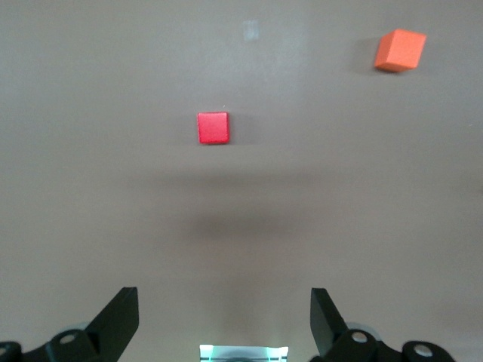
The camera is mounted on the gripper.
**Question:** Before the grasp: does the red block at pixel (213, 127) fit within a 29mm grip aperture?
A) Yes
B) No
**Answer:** B

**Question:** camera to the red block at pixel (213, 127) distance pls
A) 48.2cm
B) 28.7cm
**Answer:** A

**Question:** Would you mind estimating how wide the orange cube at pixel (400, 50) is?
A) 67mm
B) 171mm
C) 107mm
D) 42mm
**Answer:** A

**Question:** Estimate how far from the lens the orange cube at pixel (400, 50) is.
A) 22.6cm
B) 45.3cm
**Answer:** B

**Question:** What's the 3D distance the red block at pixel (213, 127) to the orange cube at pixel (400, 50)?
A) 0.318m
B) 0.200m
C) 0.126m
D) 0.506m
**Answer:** A

